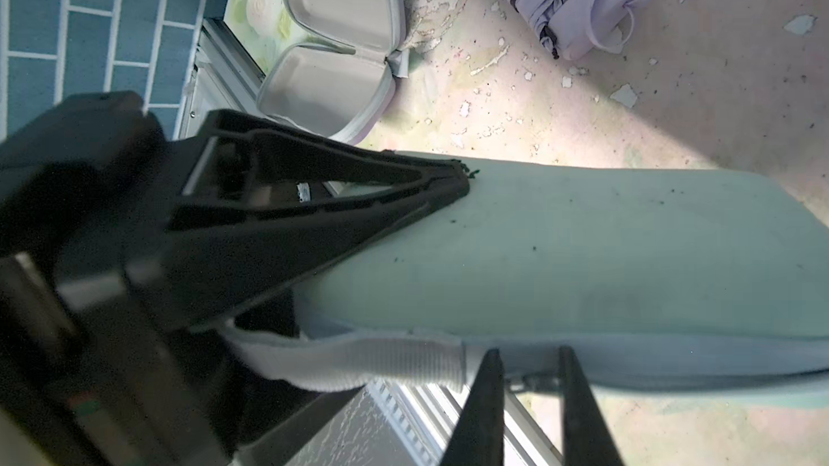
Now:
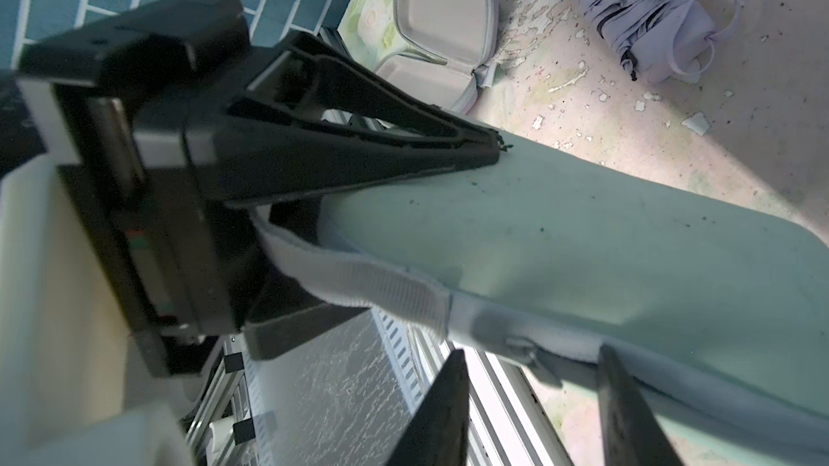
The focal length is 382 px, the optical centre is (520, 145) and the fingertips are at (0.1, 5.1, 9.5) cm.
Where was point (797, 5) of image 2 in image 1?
out of view
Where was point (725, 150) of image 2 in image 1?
[654, 121]
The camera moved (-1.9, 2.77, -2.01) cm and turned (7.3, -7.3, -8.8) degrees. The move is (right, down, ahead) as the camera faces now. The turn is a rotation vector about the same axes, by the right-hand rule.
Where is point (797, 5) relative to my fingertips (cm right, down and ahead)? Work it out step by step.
Same point in image 1: out of view, so can't triangulate
Depth by eye ≈ 22.8 cm
Right of the camera ≈ 16.5 cm
Down from the camera ≈ -7.8 cm
From the fingertips = (right, down, depth) − fingertips = (16.5, -7.8, 22.8) − (0.1, 5.1, 9.5) = (16.4, -12.9, 13.3) cm
Is that point where the fingertips would close? no
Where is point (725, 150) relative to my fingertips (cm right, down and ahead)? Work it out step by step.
Same point in image 1: (654, 121)
Lens distortion: small
Corrected for the turn = (654, 121) rotated by (-7.3, 7.3, 8.8) degrees = (710, 196)
Disparity in y = 196 − 150 = 46 px
Pixels from centre = 196 − 145 = 51 px
Depth = (focal length × move down − pixels from centre × move ahead) ÷ disparity = (382 × 2.77 − 51 × (-2.01)) ÷ 46 = (1058.14 − (-102.51)) ÷ 46 = 1160.65 ÷ 46 = 25.2 cm
Right of the camera = (x − centre x) × depth ÷ focal length = (725 − 520) × 25.2 ÷ 382 = 13.5 cm
Down from the camera = (y − centre y) × depth ÷ focal length = (150 − 145) × 25.2 ÷ 382 = 0.3 cm
From the fingertips = (right, down, depth) − fingertips = (13.5, 0.3, 25.2) − (0.1, 5.1, 9.5) = (13.4, -4.8, 15.7) cm
Is that point where the fingertips would close? no
